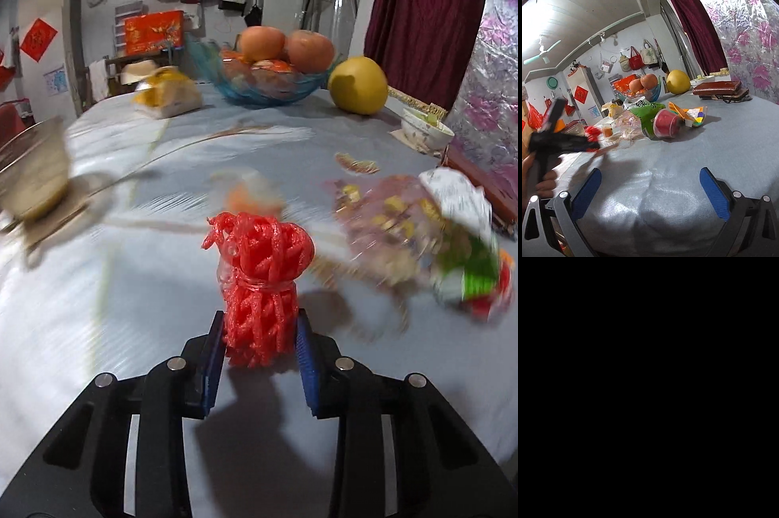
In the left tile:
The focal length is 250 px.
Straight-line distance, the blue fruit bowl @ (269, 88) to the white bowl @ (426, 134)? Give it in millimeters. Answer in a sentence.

Taking depth into account, the blue fruit bowl @ (269, 88) and the white bowl @ (426, 134) are 283 millimeters apart.

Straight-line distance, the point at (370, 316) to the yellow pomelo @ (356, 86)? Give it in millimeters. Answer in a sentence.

Taking depth into account, the point at (370, 316) and the yellow pomelo @ (356, 86) are 434 millimeters apart.

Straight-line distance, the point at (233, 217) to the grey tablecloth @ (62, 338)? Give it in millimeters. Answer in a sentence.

Taking depth into account, the point at (233, 217) and the grey tablecloth @ (62, 338) are 138 millimeters apart.

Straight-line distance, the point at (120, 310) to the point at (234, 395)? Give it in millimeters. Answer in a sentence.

Taking depth into account, the point at (120, 310) and the point at (234, 395) are 86 millimeters apart.

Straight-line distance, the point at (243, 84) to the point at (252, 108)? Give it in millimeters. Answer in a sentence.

Taking depth into account, the point at (243, 84) and the point at (252, 108) are 47 millimeters apart.

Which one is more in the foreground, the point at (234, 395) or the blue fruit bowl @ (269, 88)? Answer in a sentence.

For the point at (234, 395) versus the blue fruit bowl @ (269, 88), closer to the camera is the point at (234, 395).

